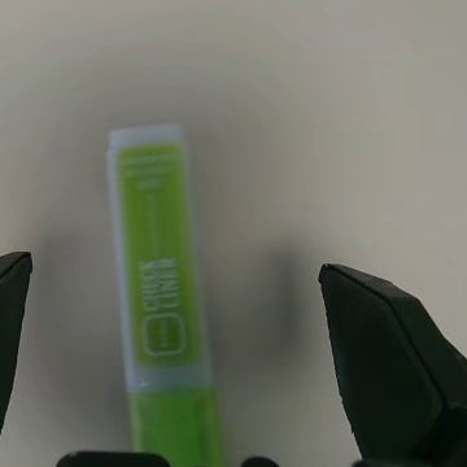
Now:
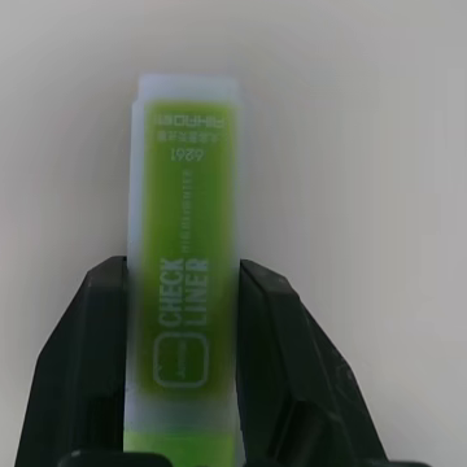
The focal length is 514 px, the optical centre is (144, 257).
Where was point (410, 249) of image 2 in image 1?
hidden
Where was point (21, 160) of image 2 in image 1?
[64, 212]
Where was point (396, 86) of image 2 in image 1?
[387, 271]
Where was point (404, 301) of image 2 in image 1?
[333, 444]
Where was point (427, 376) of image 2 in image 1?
out of view
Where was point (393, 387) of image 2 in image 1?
out of view
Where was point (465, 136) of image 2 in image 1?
hidden
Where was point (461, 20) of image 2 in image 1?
[453, 238]
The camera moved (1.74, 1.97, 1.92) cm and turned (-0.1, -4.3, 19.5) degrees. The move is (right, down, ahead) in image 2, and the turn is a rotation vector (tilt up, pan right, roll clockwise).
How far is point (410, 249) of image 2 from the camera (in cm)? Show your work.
Same point in image 1: hidden, so can't triangulate
Depth by eye ≈ 12.1 cm
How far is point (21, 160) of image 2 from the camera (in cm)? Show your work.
Same point in image 1: (64, 212)
Lens distortion: small
With the camera's turn undone = (64, 212) rotated by (0.1, 4.3, -19.5) degrees = (92, 234)
Disparity in y = 234 − 160 = 74 px
Pixels from centre = 234 − 257 = -23 px
Depth = (focal length × move down − pixels from centre × move ahead) / disparity = (514 × 1.97 − (-23) × 1.92) / 74 = (1012.58 − (-44.16)) / 74 = 1056.74 / 74 = 14.3 cm
